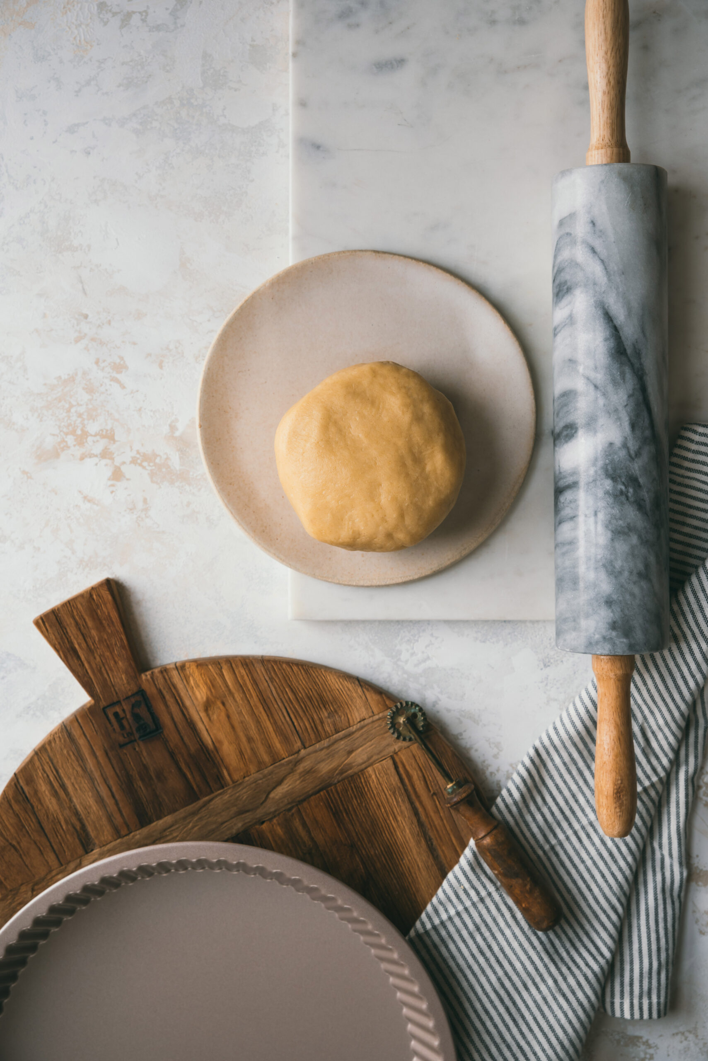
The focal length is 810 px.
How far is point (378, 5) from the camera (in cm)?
44.9
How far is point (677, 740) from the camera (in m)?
0.444
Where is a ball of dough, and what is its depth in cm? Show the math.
Location: (371, 459)
Edges: (312, 535), (428, 384)
Apparent span = sqrt((428 - 312)^2 + (535 - 384)^2) = 190 px
Physical span ≈ 9.7 cm
Distance = focal length * physical span / apparent span = 810 * 9.7 / 190 = 41.4 cm
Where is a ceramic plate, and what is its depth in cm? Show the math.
Location: (335, 340)
Edges: (201, 397), (532, 400)
Apparent span = sqrt((532 - 201)^2 + (400 - 397)^2) = 331 px
Physical span ≈ 18.4 cm
Distance = focal length * physical span / apparent span = 810 * 18.4 / 331 = 45.0 cm
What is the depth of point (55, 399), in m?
0.473
